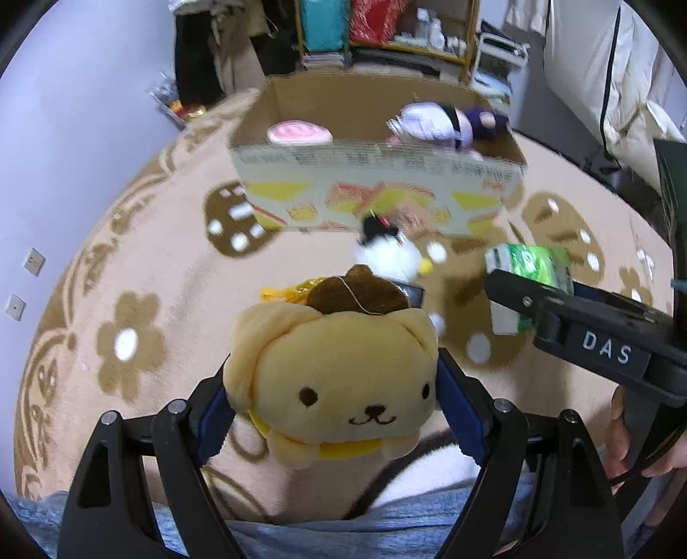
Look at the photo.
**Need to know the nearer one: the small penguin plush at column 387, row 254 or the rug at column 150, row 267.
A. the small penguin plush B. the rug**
A. the small penguin plush

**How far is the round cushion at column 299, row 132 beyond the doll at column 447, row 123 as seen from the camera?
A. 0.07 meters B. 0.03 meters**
A. 0.07 meters

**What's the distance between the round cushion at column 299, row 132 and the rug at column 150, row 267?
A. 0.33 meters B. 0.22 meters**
B. 0.22 meters

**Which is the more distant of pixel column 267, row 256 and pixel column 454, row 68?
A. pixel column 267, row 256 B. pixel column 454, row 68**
B. pixel column 454, row 68

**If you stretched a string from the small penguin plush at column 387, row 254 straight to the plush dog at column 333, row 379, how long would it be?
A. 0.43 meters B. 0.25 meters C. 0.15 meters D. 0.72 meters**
C. 0.15 meters

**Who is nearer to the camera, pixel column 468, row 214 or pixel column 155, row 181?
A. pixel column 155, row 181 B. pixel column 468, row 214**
B. pixel column 468, row 214

